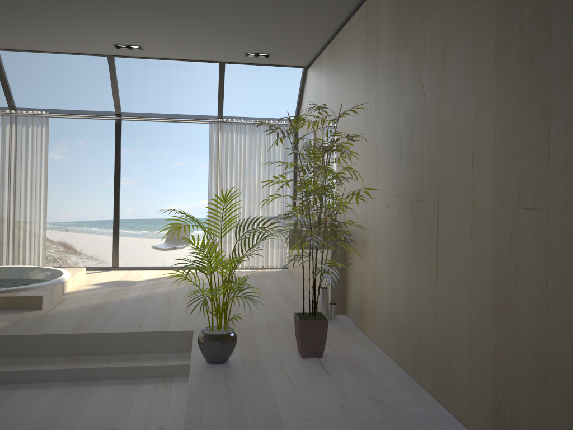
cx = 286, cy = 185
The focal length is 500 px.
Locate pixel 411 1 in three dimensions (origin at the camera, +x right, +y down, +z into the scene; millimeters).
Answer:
(800, -1180, 3181)

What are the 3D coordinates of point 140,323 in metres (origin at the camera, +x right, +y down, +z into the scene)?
(-1.22, 1.15, 4.12)

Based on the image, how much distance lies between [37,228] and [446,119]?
18.7 ft

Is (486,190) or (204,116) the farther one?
(204,116)

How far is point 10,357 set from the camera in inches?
147

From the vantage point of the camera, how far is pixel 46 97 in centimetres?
1542

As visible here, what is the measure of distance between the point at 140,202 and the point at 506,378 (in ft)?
51.5

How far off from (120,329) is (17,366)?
2.43ft

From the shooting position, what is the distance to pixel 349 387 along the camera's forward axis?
2.88 m

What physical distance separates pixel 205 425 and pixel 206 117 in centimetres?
507

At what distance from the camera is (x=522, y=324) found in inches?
78.8

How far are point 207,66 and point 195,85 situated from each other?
785mm

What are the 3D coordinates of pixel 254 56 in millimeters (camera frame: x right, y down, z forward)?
(-392, -1571, 6037)

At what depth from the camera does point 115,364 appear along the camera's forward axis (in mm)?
3643

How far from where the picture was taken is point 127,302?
487 centimetres

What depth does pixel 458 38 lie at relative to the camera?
2567 mm

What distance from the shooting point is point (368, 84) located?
400 cm

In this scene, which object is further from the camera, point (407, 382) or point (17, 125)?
point (17, 125)

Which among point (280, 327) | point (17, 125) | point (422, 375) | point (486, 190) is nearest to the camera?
point (486, 190)

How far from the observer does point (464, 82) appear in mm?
2497

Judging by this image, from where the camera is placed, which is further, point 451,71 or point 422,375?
point 422,375

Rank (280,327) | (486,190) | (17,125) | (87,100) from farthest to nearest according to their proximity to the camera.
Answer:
1. (87,100)
2. (17,125)
3. (280,327)
4. (486,190)

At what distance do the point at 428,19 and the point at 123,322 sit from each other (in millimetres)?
3309
